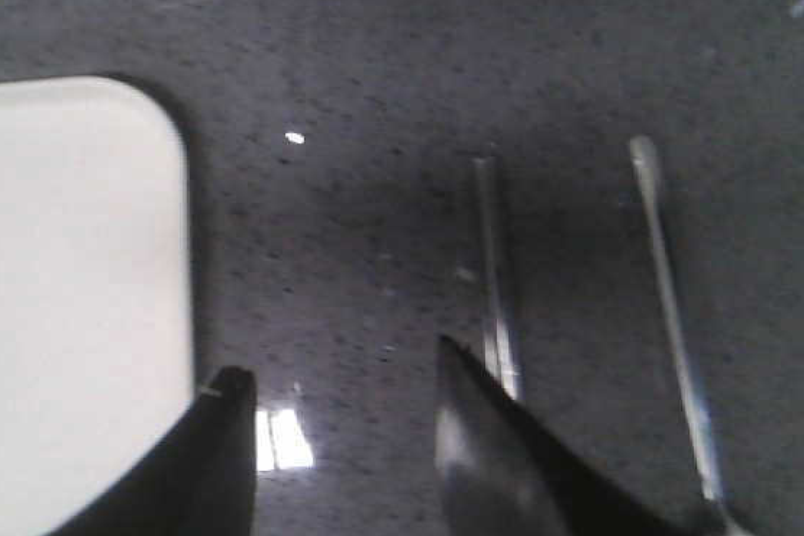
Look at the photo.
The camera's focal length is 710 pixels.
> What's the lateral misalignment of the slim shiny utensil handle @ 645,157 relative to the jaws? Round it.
My estimate is 11cm right.
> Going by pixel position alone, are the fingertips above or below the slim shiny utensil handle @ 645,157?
The fingertips appear below the slim shiny utensil handle @ 645,157 in the picture.
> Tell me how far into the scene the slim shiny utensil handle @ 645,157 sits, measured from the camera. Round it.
It's roughly 26cm from the lens.
